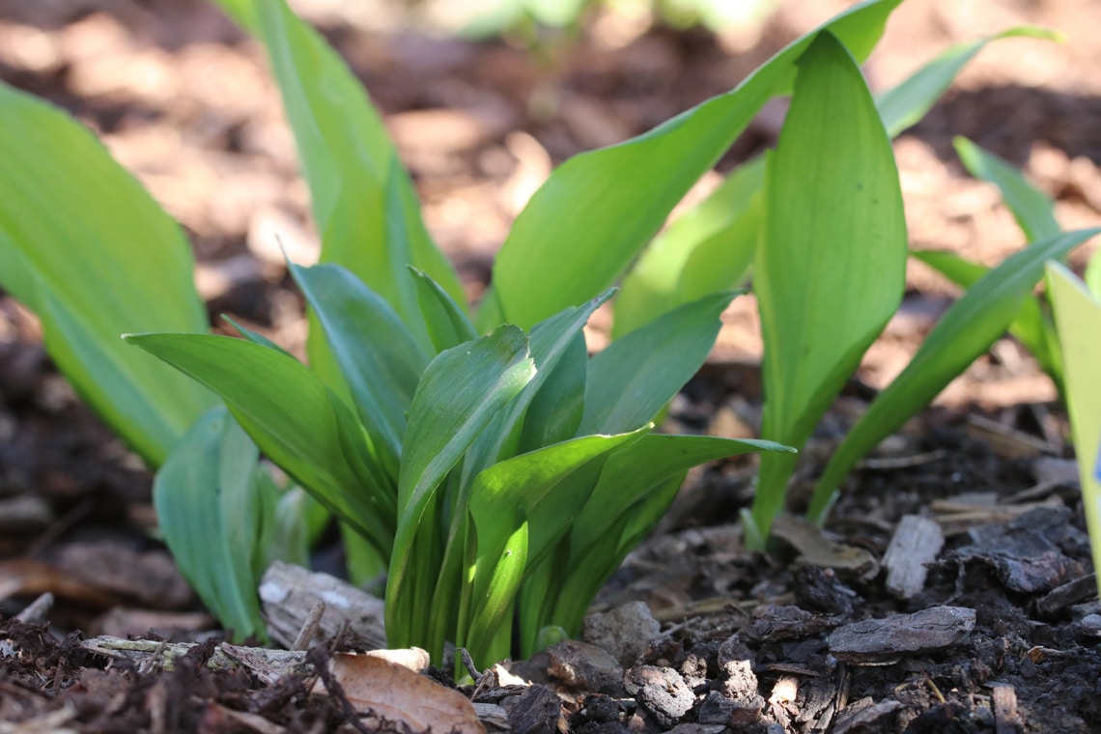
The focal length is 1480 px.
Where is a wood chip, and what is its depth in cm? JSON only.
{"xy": [902, 635], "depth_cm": 39.2}
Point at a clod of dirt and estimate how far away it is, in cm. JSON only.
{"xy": [584, 668], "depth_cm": 39.9}
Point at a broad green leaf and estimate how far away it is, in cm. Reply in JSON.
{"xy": [822, 257], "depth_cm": 43.3}
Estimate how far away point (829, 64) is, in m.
0.412
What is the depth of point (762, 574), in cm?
47.0
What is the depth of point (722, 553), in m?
0.485
